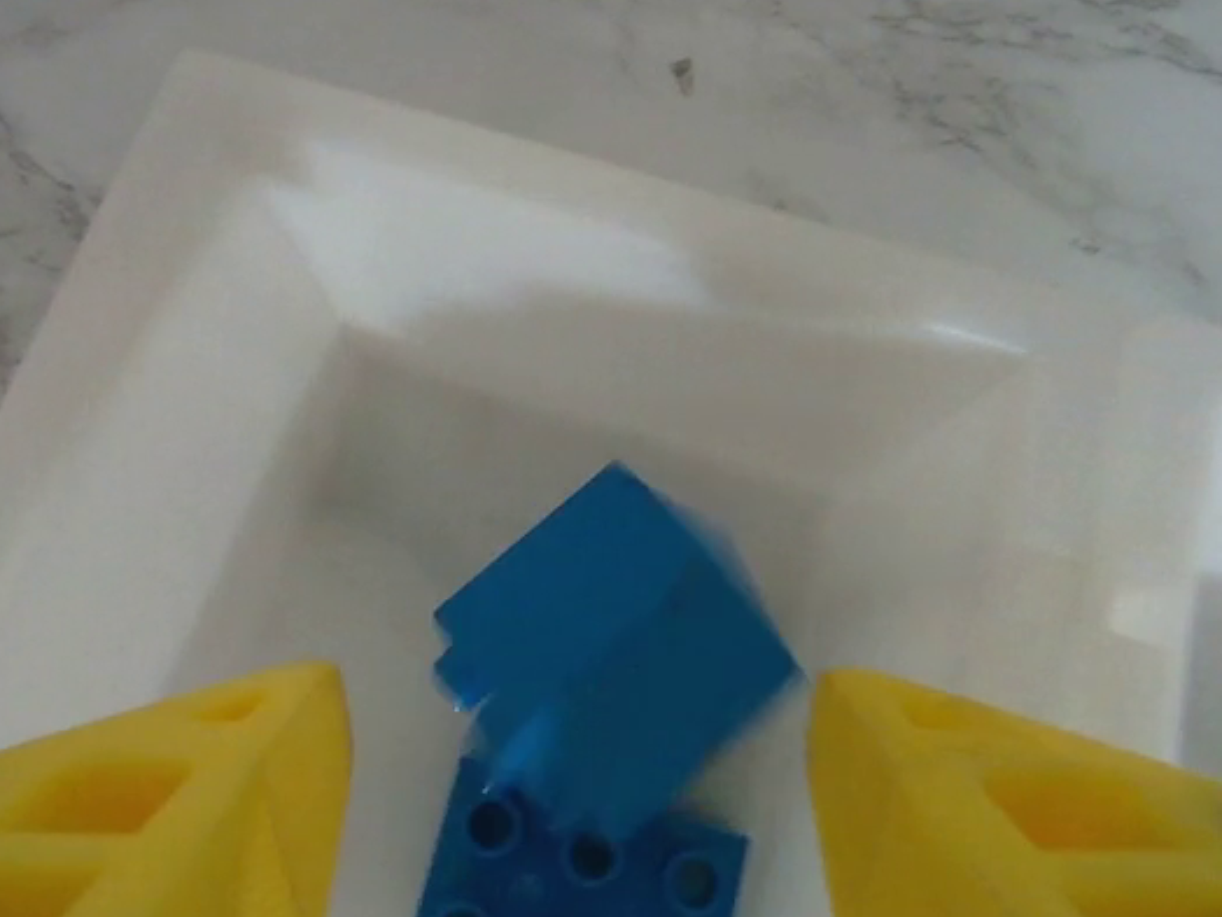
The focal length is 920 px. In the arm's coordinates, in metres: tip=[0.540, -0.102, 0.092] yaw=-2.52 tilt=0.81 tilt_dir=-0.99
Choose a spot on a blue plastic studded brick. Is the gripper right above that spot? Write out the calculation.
Blue plastic studded brick: at (530, 908)
Spot straight below the gripper: (570, 709)
Gap right in the image: about -0.005 m
Gap up in the image: about -0.029 m
Image right, in the arm's axes = (cos(yaw), sin(yaw)) = (cos(-2.52), sin(-2.52)) = (-0.813, -0.582)
Image up, in the arm's axes = (-sin(yaw), cos(yaw)) = (0.582, -0.813)
Move = gap right * image right + gap up * image up = -0.005 * (-0.813, -0.582) + (-0.029) * (0.582, -0.813) = (-0.013, 0.026) m
Goal = tip + move = (0.540, -0.102) + (-0.013, 0.026) = (0.527, -0.076) m
Length of the move = sqrt((-0.013)^2 + 0.026^2) = 0.029 m
Lined up (within 0.02 m)? 0.029 >= 0.02, so no
